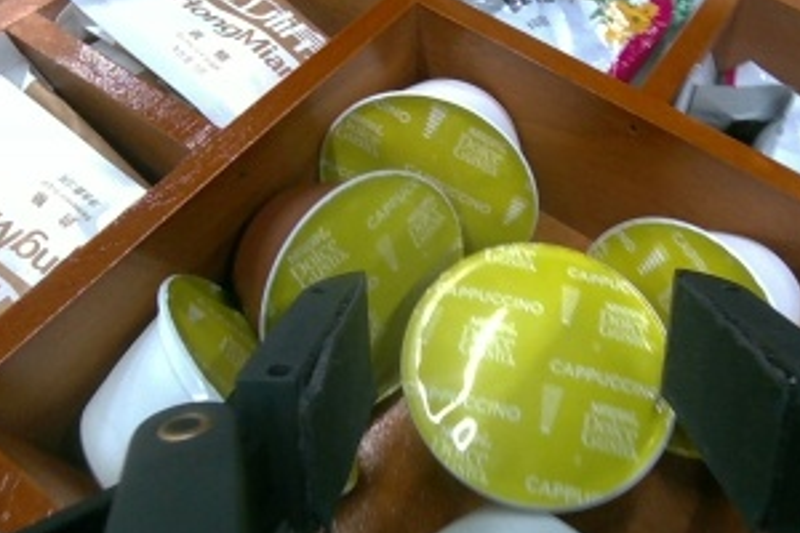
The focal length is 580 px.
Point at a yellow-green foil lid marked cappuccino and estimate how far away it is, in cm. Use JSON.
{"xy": [532, 353], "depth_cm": 11.2}
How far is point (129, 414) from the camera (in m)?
0.094
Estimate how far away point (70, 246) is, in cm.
11.8
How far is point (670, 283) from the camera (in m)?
0.121
